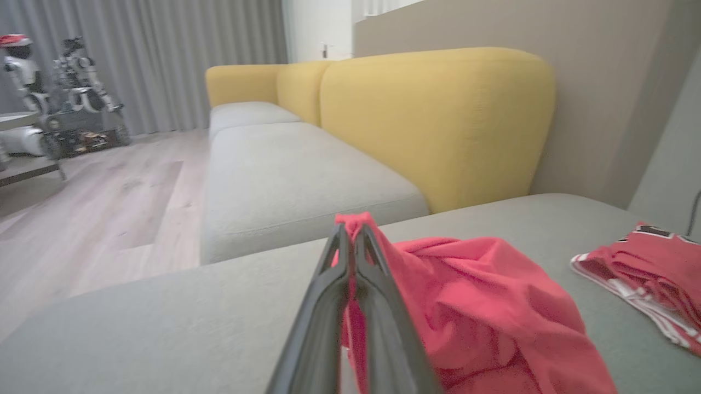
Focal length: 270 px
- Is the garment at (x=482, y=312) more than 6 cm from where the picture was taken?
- Yes.
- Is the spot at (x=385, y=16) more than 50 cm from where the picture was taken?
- Yes.
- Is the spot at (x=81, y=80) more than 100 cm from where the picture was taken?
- Yes.
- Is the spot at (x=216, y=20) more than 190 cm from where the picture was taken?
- Yes.
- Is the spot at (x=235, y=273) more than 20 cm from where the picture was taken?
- Yes.
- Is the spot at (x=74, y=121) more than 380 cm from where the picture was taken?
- No.
